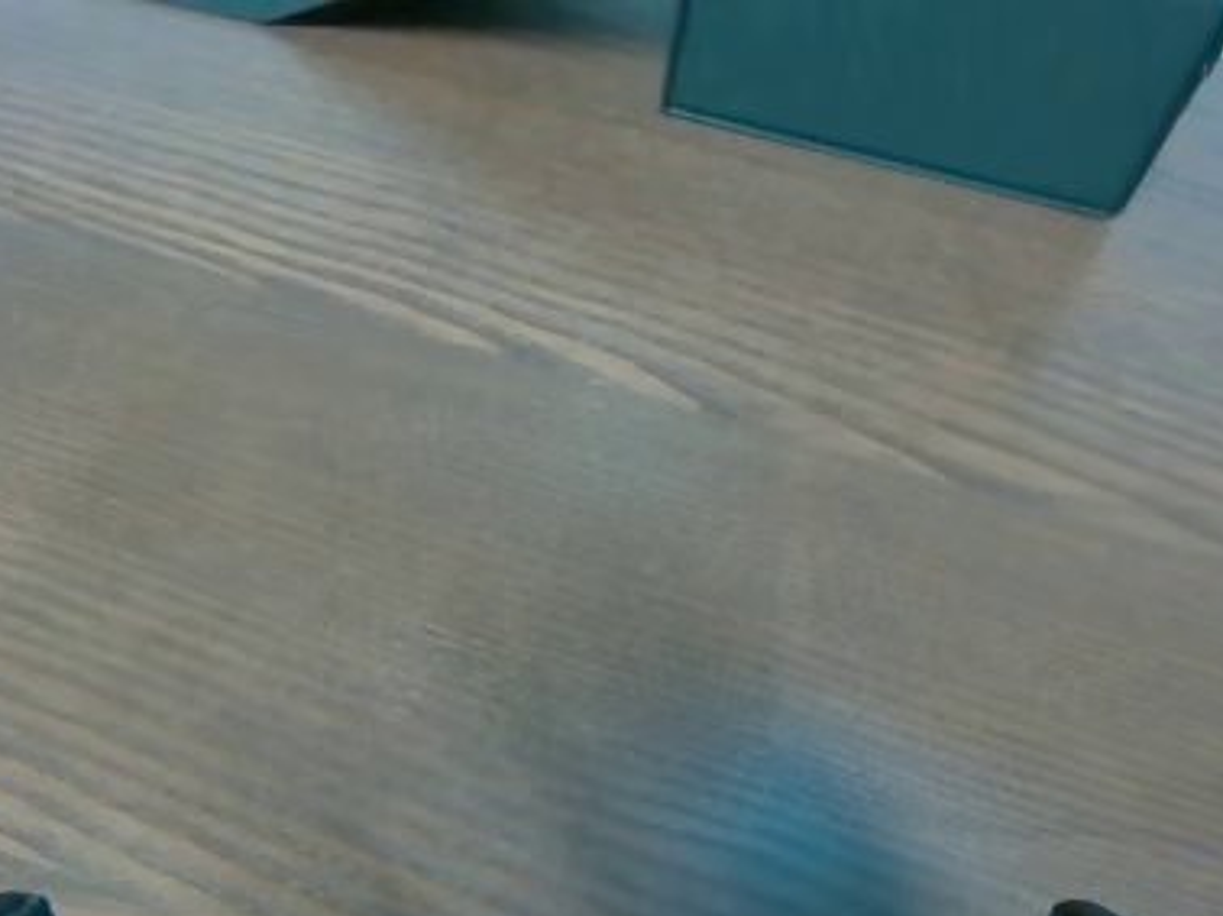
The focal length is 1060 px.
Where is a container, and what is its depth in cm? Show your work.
Pixel: (939, 79)
Opposite edges: (664, 110), (1182, 110)
Apparent size = 1182 - 664 = 518 px
True size ≈ 18.3 cm
Distance from the camera = focal length * true size / apparent size = 1060 * 18.3 / 518 = 37.4 cm
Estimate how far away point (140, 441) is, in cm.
27.9
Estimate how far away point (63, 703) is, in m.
0.231
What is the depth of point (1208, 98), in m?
0.473
